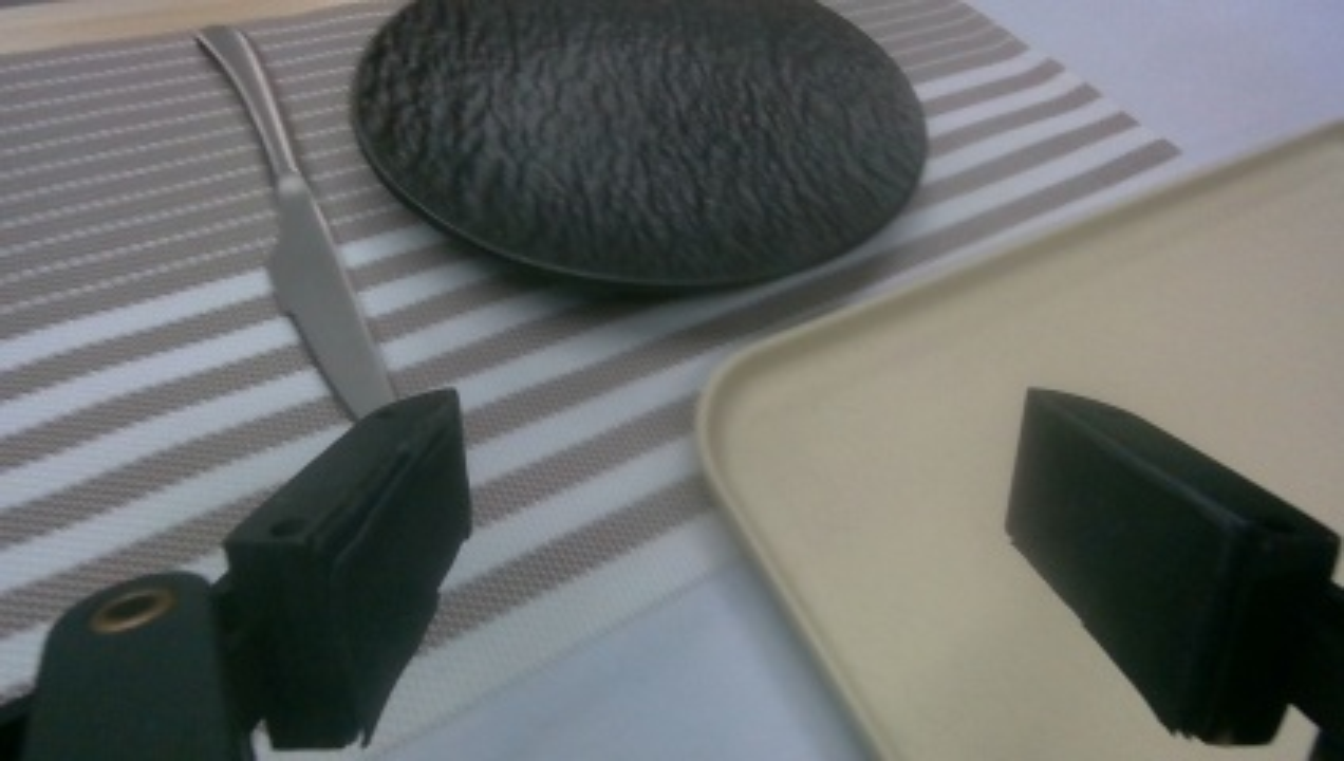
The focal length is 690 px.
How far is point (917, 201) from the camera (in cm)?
26.5
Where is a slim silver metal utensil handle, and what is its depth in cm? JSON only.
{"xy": [315, 293], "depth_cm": 20.7}
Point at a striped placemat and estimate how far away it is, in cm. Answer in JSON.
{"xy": [169, 407], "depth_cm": 18.2}
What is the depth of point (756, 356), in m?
0.199
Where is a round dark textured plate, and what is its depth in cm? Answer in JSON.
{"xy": [654, 144], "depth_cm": 25.4}
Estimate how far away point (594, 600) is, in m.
0.166
